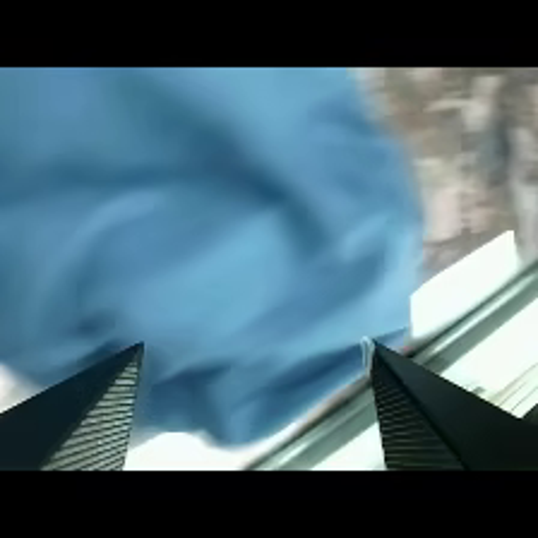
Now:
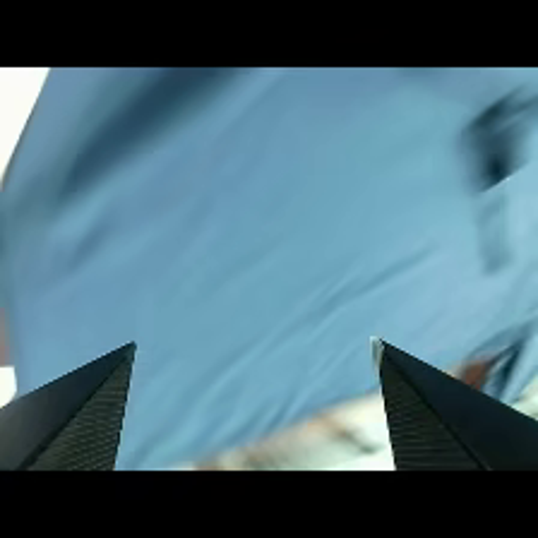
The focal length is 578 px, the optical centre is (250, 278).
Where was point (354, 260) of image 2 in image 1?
out of view
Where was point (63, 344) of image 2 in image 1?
out of view
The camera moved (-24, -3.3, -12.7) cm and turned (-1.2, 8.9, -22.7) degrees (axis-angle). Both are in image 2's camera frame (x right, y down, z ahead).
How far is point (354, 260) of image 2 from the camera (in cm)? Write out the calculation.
Same point in image 1: out of view, so can't triangulate
Depth by eye: about 35.3 cm
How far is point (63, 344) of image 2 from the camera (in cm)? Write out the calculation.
Same point in image 1: out of view, so can't triangulate
Depth by eye: about 27.1 cm
